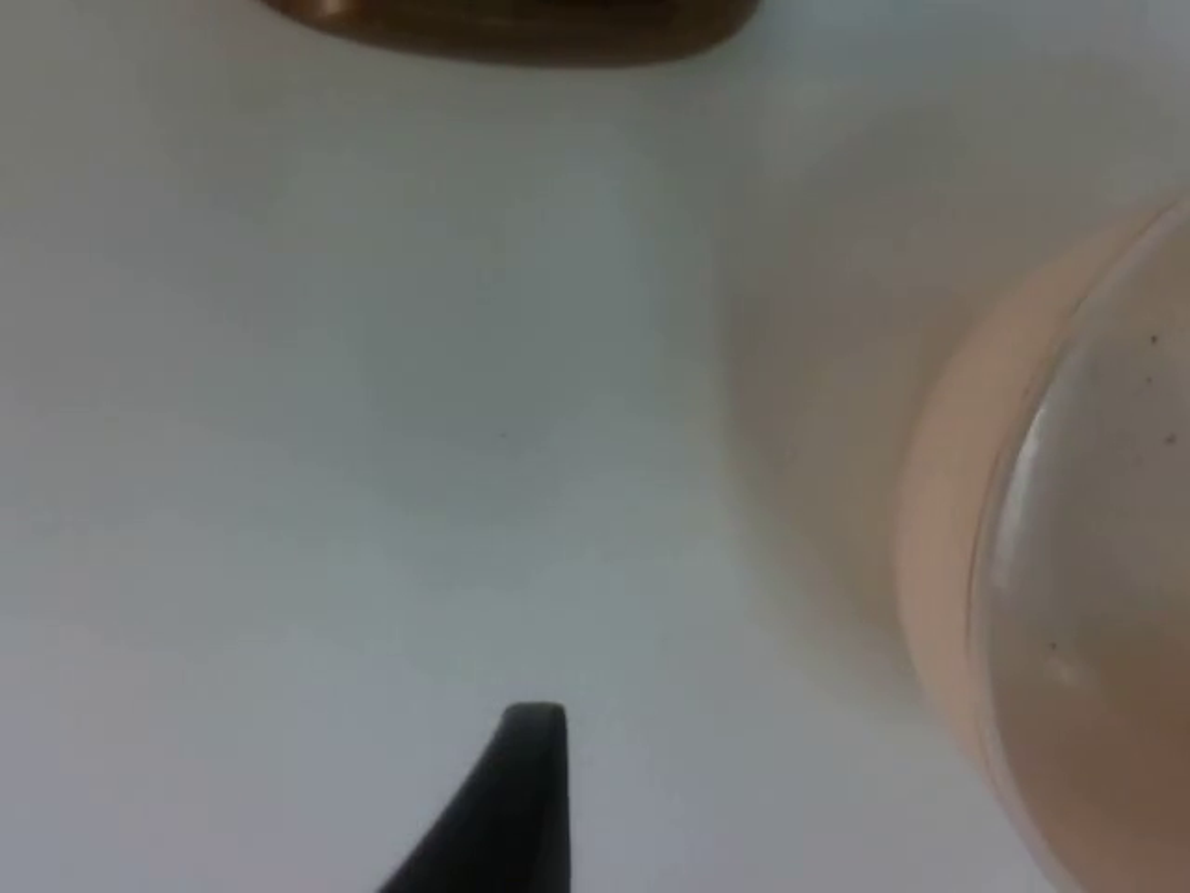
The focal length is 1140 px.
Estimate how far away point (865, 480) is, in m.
0.243
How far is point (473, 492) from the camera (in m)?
0.220
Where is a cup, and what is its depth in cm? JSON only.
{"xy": [504, 28], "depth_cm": 18.8}
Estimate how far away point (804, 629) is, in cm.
24.5
